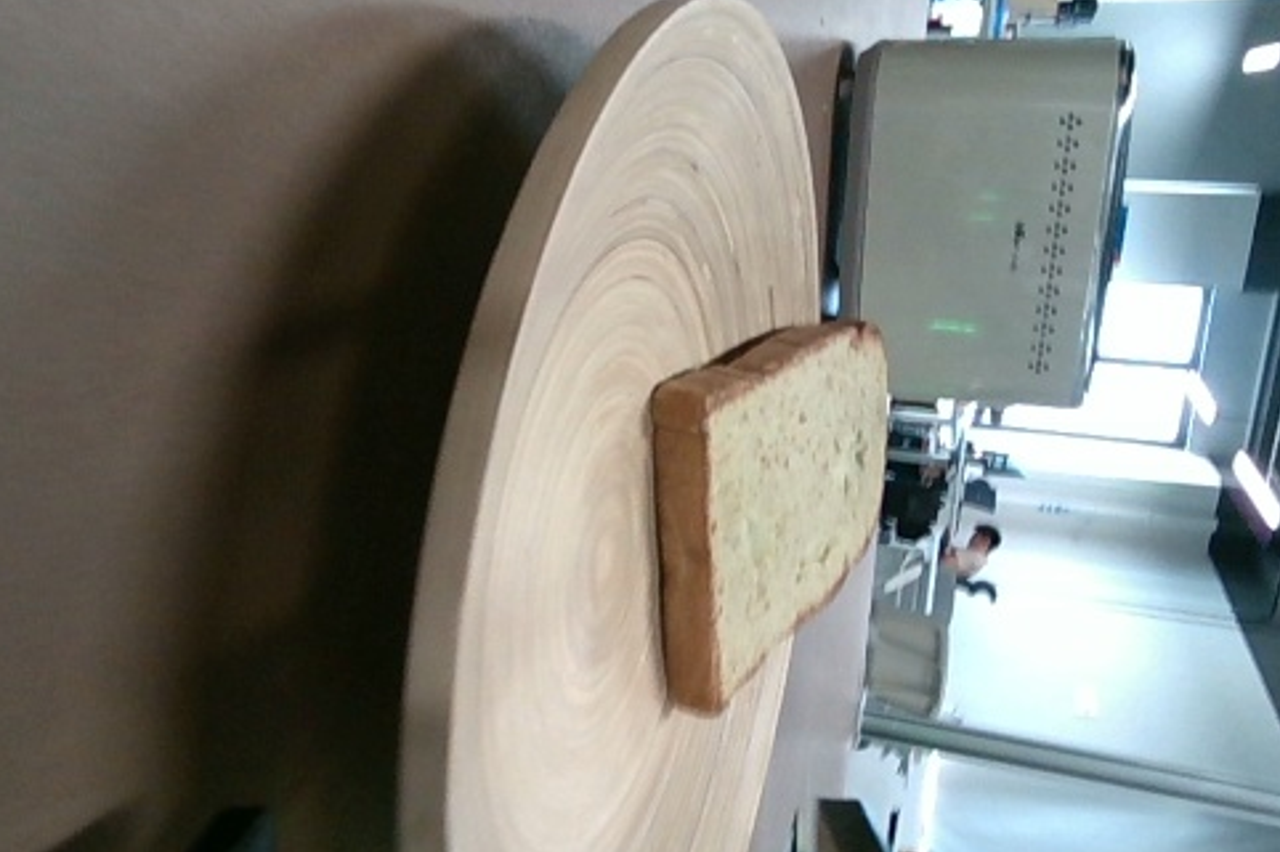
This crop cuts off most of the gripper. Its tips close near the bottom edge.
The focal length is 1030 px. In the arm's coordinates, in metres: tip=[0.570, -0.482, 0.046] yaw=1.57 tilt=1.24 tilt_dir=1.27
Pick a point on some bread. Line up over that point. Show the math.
Bread: at (768, 433)
Where the gripper would land: (297, 770)
Gap right in the image ≈ 0.162 m
Gap up in the image ≈ 0.009 m
Image right, in the arm's axes = (cos(yaw), sin(yaw)) = (cos(1.57), sin(1.57)) = (0.001, 1.000)
Image up, in the arm's axes = (-sin(yaw), cos(yaw)) = (-1.000, 0.001)
Move = gap right × image right + gap up × image up = 0.162 × (0.001, 1.000) + 0.009 × (-1.000, 0.001) = (-0.009, 0.162) m
Goal = tip + move = (0.570, -0.482) + (-0.009, 0.162) = (0.561, -0.320) m
Distance to move = √((-0.009)² + 0.162²) = 0.162 m
Lined up before moving (within 0.02 m)? 0.162 ≥ 0.02, so no
